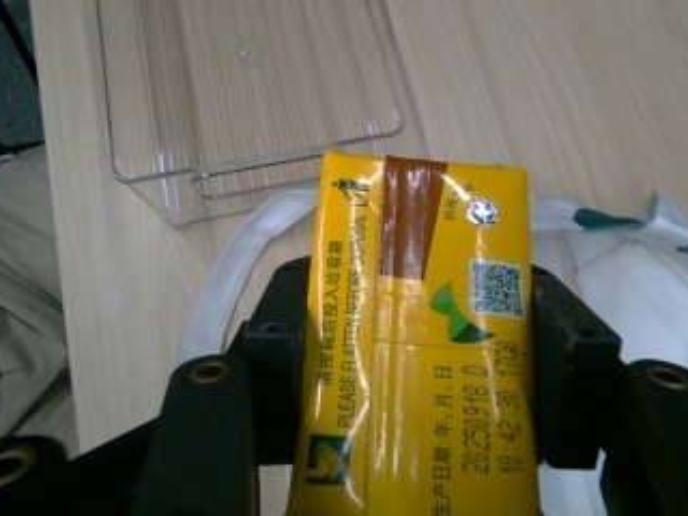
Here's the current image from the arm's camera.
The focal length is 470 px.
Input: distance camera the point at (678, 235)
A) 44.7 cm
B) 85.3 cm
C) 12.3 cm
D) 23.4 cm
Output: D)
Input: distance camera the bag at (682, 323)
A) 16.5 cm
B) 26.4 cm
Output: B)
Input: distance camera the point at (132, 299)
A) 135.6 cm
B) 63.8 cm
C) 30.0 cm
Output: C)
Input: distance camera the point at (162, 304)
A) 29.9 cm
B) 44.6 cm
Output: A)
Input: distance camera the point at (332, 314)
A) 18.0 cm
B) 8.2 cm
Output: B)
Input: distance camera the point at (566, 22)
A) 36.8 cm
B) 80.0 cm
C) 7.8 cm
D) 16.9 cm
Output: A)
